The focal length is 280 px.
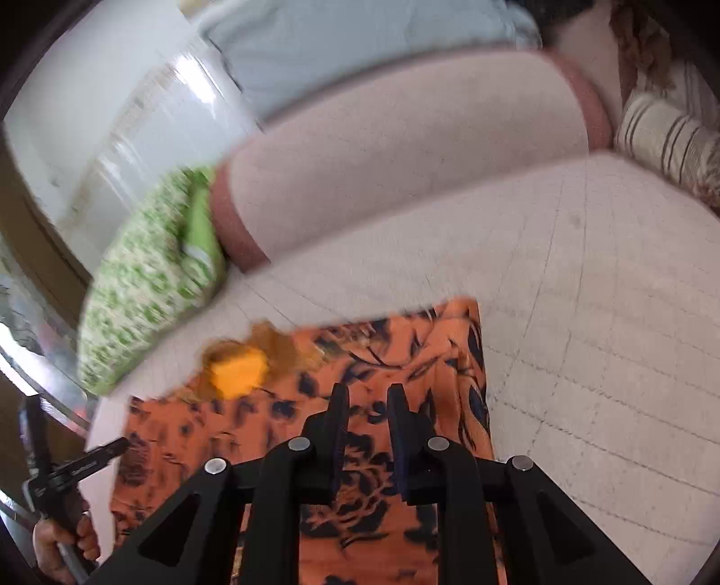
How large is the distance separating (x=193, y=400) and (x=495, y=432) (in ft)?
0.971

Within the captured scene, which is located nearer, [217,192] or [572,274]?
[572,274]

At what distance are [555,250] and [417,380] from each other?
0.603 feet

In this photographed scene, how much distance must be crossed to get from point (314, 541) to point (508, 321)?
0.201m

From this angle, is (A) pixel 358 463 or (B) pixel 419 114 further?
(B) pixel 419 114

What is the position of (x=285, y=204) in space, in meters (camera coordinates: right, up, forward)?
(-0.126, 0.180, 0.404)

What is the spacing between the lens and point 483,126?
308mm

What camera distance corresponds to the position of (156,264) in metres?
0.355

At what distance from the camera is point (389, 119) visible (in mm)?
326

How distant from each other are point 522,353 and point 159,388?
482 millimetres

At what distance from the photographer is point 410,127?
12.86 inches

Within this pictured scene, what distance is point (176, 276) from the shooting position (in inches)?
14.43

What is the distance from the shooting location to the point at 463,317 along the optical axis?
6.55 inches

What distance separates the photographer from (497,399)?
0.160 meters

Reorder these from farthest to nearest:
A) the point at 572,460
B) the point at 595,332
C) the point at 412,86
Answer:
the point at 412,86 > the point at 595,332 > the point at 572,460

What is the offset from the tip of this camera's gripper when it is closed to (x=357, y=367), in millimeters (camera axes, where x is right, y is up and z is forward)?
(-7, 2, 67)

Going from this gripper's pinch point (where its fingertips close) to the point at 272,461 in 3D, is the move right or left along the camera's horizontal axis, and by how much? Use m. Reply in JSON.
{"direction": "left", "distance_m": 0.028}

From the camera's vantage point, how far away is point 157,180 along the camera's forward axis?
0.598 metres

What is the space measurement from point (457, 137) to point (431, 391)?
14.29 inches

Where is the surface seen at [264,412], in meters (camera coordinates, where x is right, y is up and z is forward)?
(-0.080, -0.075, 0.204)

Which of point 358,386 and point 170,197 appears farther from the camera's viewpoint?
point 170,197

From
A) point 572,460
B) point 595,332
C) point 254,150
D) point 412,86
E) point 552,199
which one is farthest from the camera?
point 254,150

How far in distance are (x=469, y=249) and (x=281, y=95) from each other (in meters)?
0.452

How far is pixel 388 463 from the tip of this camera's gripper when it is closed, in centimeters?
5.0

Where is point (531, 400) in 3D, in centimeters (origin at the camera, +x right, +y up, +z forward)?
(10.6, -5.2, 14.9)

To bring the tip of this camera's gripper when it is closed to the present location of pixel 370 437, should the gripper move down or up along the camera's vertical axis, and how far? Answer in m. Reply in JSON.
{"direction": "down", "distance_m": 0.035}

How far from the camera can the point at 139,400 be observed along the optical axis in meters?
0.288
